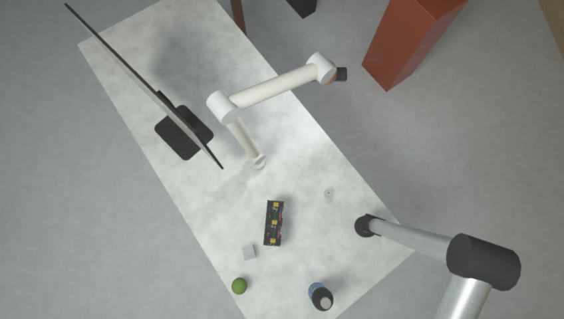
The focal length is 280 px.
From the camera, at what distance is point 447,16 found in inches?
60.99

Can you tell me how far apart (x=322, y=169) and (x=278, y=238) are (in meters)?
0.346

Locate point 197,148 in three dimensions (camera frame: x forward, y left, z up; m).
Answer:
(1.190, 0.352, 0.046)

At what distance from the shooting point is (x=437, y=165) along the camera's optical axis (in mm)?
2027

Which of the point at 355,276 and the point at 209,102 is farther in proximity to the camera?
the point at 355,276

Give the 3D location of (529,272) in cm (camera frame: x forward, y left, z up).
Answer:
(182.2, -158.7, -72.6)

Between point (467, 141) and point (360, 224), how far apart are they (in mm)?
1504

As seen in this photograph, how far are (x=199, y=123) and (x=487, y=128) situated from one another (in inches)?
81.72

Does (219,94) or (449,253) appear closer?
(449,253)

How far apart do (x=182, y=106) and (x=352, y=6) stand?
6.253 ft

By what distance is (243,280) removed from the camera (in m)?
1.014

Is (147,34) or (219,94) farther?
(147,34)

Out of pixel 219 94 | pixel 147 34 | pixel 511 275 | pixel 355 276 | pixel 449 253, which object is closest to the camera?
pixel 511 275

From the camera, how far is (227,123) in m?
0.659

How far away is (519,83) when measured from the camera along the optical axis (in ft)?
7.290

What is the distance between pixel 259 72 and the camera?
1.308 meters

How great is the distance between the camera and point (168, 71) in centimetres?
130.7

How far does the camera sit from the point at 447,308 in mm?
423

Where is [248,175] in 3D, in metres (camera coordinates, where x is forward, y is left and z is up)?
(1.167, 0.138, -0.067)

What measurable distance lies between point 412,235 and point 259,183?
26.11 inches

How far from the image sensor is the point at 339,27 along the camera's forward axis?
2.367m

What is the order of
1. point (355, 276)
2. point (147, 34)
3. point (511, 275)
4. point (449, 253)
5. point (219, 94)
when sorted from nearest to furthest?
point (511, 275) → point (449, 253) → point (219, 94) → point (355, 276) → point (147, 34)

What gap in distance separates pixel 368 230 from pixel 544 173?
1871 millimetres
